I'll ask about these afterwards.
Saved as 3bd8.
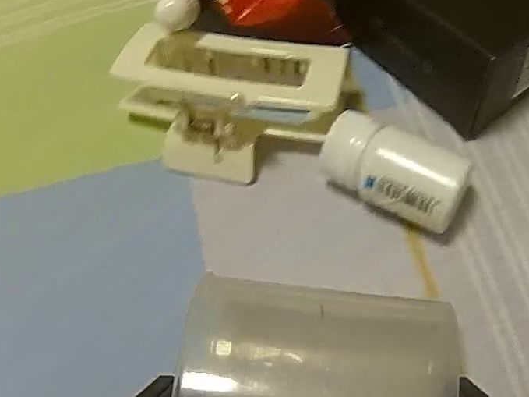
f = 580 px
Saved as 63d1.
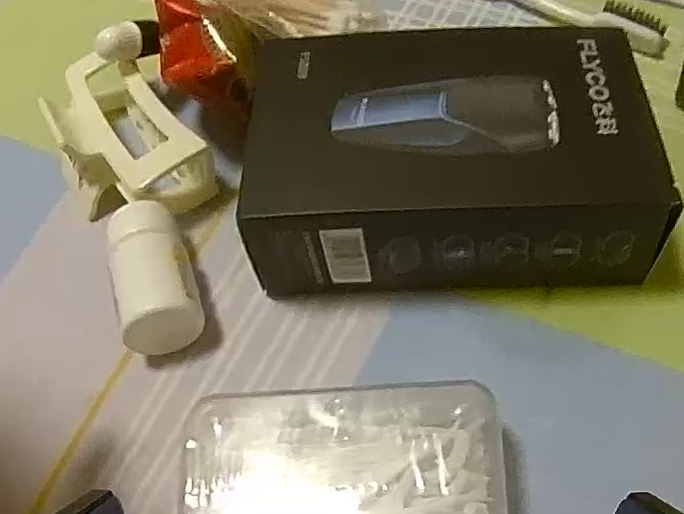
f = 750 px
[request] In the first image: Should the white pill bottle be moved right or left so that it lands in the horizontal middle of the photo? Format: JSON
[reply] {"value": "left"}
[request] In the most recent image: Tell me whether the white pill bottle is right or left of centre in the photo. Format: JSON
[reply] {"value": "left"}
